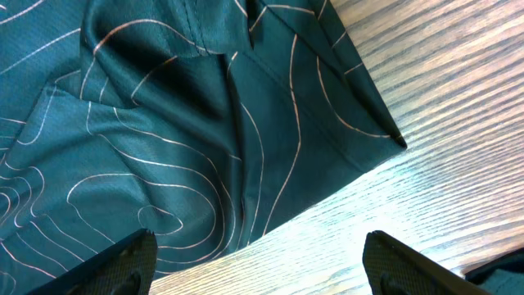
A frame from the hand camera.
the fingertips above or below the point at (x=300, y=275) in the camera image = above
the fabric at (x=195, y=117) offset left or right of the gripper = left by 0.028 m
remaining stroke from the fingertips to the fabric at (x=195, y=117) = 0.039 m
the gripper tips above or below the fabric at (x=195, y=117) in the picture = below
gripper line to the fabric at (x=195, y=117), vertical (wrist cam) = up by 0.034 m
